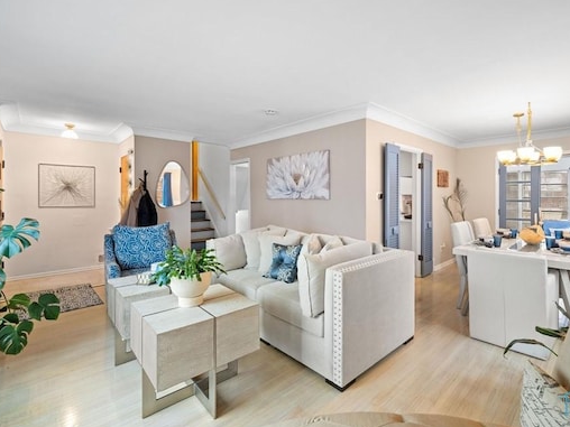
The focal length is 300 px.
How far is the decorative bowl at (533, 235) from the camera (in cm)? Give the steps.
Edges: (518, 235), (544, 235)
Actual size ~ 27.9 cm
Size in the image = 544 - 518 = 26 px
Distance from the camera = focal length * actual size / size in the image = 300 * 27.9 / 26 = 321.9 cm
